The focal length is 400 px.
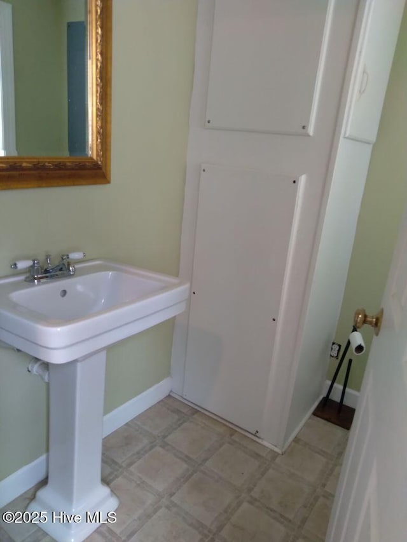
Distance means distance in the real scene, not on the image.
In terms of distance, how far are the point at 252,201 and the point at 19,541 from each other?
149 cm

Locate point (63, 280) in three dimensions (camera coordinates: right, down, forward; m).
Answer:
(-0.46, 0.03, 1.30)

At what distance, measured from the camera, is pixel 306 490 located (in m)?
1.64

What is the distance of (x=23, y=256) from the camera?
1.29 metres

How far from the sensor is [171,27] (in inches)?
63.7

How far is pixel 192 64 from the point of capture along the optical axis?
175cm

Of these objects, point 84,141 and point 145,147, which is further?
point 145,147

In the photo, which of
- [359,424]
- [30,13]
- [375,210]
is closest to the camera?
[359,424]

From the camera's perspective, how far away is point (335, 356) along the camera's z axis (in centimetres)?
220

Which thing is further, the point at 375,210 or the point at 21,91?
the point at 375,210

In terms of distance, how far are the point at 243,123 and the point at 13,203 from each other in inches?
37.4

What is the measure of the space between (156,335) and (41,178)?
100 centimetres

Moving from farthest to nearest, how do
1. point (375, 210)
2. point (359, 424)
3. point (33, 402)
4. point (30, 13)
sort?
point (375, 210)
point (33, 402)
point (30, 13)
point (359, 424)

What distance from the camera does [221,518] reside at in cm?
149

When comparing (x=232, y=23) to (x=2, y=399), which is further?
(x=232, y=23)

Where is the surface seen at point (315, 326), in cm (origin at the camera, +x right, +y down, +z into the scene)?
(52, 25, 183)

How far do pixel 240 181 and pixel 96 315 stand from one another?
94cm

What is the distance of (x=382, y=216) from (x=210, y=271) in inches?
35.4

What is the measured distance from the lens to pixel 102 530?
1.39 metres

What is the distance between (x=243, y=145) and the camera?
1.68m

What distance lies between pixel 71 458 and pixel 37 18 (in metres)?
1.40

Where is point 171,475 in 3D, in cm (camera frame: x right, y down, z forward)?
(-13, 85, 166)

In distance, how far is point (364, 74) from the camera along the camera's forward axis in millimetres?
1474
